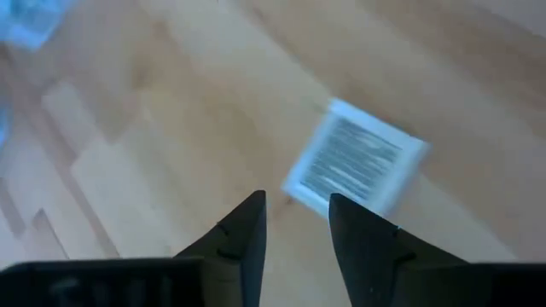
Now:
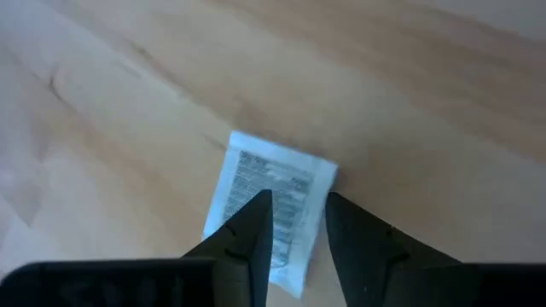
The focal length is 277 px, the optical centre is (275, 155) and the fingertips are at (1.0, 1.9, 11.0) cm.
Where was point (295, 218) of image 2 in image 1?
[377, 180]
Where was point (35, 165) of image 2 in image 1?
[129, 93]
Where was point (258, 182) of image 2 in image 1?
[352, 145]
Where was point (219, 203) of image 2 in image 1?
[309, 156]
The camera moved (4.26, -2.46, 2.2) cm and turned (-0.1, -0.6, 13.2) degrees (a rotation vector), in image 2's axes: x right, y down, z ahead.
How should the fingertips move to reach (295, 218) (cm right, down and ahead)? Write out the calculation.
Match in image 1: (377, 180)
Lens distortion: small
With the camera's turn undone = (377, 180) rotated by (0.1, 0.6, -13.2) degrees = (383, 155)
Shift in x = 383 - 295 = 88 px
Pixels from centre = 383 - 275 = 108 px
Depth = (focal length * move right - pixels from centre * move ahead) / shift = (277 * 4.26 - 108 * 2.2) / 88 = (1180.02 - 237.6) / 88 = 942.42 / 88 = 10.7 cm
Right of the camera = (x - centre x) * depth / focal length = (295 - 275) * 10.7 / 277 = 0.8 cm
Down from the camera = (y - centre y) * depth / focal length = (218 - 155) * 10.7 / 277 = 2.4 cm
From the fingertips = (right, down, depth) - fingertips = (0.8, 2.4, 10.7) - (1.0, 1.9, 11.0) = (-0.2, 0.5, -0.3) cm
Between the fingers? yes
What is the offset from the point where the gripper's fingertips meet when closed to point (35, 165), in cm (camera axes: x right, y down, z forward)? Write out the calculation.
Match in image 1: (129, 93)
Lens distortion: small
With the camera's turn undone = (129, 93) rotated by (0.1, 0.6, -13.2) degrees = (122, 127)
Shift in x = 122 - 35 = 87 px
Pixels from centre = 122 - 275 = -153 px
Depth = (focal length * move right - pixels from centre * move ahead) / shift = (277 * 4.26 - (-153) * 2.2) / 87 = (1180.02 - (-336.6)) / 87 = 1516.62 / 87 = 17.4 cm
Right of the camera ≈ -15.3 cm
Down from the camera ≈ 0.6 cm
From the fingertips = (right, down, depth) - fingertips = (-15.3, 0.6, 17.4) - (1.0, 1.9, 11.0) = (-16.3, -1.3, 6.4) cm
Between the fingers? no
